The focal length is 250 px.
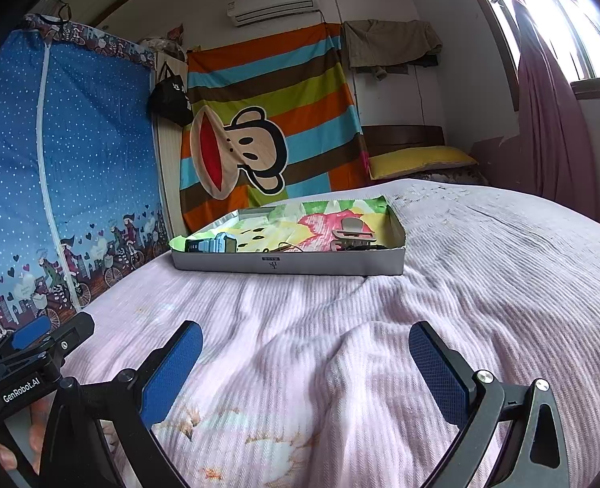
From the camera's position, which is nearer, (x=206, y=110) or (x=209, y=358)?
(x=209, y=358)

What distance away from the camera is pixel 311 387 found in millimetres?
143

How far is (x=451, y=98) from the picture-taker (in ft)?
4.379

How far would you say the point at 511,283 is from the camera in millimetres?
171

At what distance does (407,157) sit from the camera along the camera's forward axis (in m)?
1.264

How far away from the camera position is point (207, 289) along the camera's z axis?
11.54 inches

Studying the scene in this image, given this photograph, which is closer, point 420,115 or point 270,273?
point 270,273

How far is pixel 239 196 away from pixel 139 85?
957 millimetres

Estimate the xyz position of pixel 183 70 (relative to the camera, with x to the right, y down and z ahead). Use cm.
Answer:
(-87.0, -130.7, 135.1)

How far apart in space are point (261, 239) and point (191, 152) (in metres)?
1.359

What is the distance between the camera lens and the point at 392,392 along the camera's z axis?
12.5 cm

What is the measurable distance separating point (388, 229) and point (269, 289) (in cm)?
24.2

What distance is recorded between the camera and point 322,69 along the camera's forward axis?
1521 millimetres

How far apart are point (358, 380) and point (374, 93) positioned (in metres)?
1.969

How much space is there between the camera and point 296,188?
160.0 centimetres

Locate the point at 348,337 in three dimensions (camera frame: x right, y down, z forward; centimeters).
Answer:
(3.9, 7.6, 18.8)

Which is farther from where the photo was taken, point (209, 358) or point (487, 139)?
point (487, 139)

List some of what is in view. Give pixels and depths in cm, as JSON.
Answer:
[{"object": "dark strap", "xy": [216, 243], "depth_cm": 32.8}, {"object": "shallow grey cardboard box lid", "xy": [290, 263], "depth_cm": 30.3}, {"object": "pink ribbed bedspread", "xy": [342, 343], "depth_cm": 18.5}]
